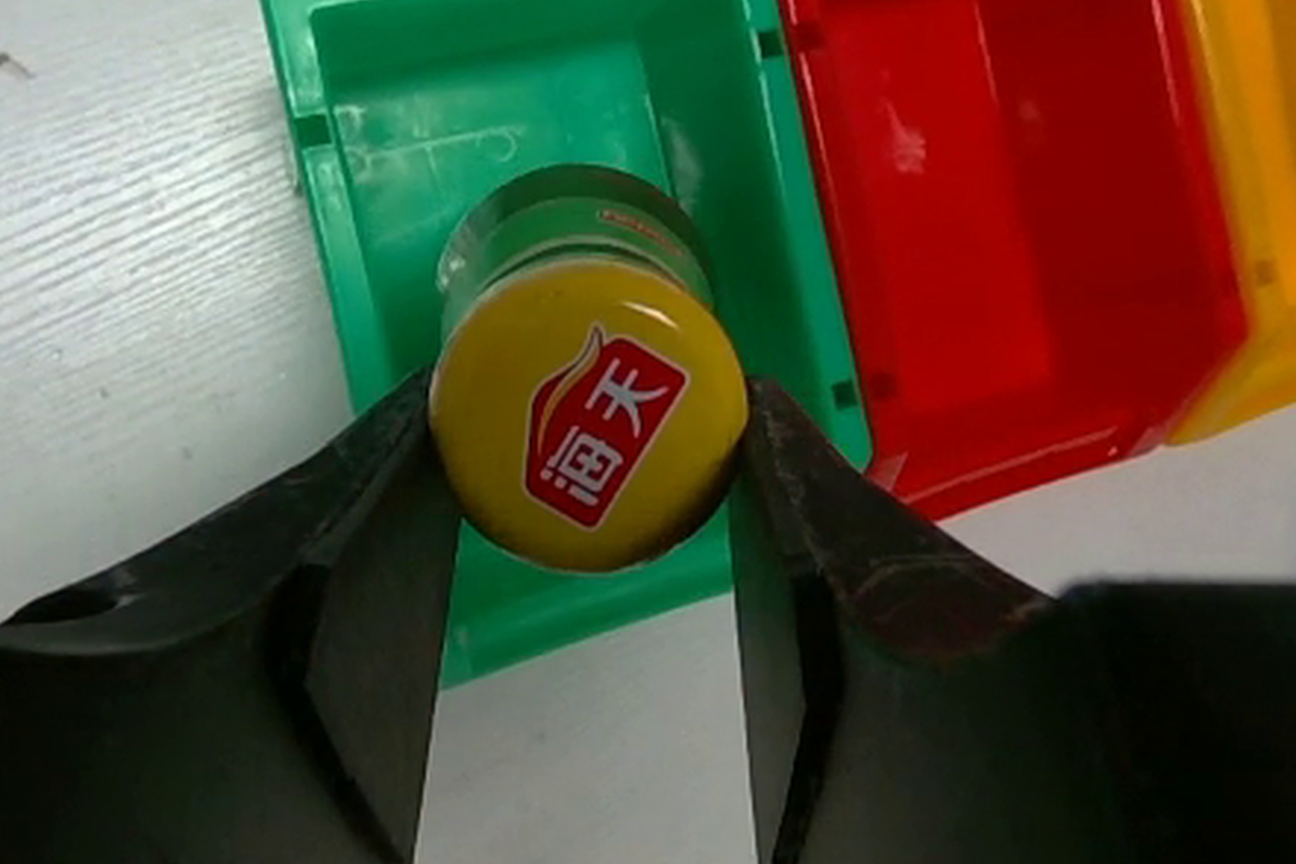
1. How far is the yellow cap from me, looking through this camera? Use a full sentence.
From the viewpoint of this photo, the yellow cap is 12.2 centimeters away.
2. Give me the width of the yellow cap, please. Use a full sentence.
The span of the yellow cap from edge to edge is 3.3 centimeters.
